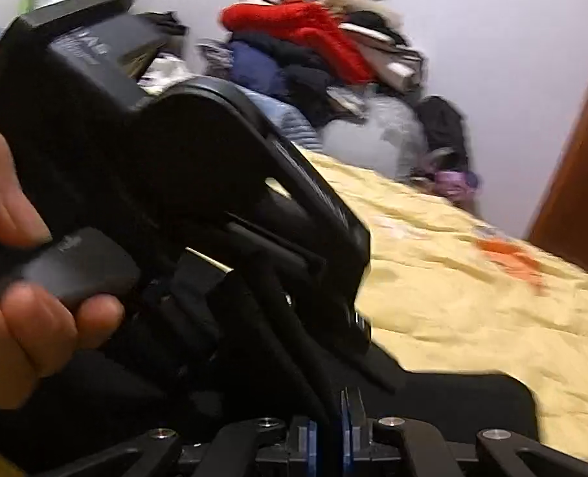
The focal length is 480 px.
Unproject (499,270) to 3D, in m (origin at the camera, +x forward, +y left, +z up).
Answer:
(0.510, -0.230, -0.033)

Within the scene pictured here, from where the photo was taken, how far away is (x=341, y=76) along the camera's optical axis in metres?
1.970

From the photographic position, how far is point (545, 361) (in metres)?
0.353

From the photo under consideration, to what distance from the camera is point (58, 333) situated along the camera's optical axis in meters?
0.123

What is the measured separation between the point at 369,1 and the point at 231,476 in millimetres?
2379

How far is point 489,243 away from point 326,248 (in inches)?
19.02

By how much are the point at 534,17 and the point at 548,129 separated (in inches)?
23.26

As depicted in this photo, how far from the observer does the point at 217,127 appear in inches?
5.77

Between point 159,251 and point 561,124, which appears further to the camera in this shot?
point 561,124

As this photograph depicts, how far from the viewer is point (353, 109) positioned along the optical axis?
1.971 metres

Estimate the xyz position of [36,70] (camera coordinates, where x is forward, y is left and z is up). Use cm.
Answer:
(14.1, 8.7, 5.9)

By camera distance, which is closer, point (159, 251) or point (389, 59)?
point (159, 251)

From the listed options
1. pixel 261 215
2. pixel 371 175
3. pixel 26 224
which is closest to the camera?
pixel 26 224

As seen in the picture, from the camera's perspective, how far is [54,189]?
15.5 centimetres

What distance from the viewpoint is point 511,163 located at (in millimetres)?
2272

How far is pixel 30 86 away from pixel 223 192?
79 millimetres

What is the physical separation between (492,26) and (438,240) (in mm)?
2101

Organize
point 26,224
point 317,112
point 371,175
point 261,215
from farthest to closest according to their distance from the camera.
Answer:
point 317,112 > point 371,175 > point 261,215 > point 26,224

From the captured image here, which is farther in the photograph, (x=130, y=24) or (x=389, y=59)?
(x=389, y=59)

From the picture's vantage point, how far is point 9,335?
0.115 meters

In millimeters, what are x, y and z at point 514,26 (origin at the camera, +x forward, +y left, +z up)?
(2109, -1082, 1100)

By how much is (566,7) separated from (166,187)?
2.579m

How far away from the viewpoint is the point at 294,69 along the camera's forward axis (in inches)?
72.49
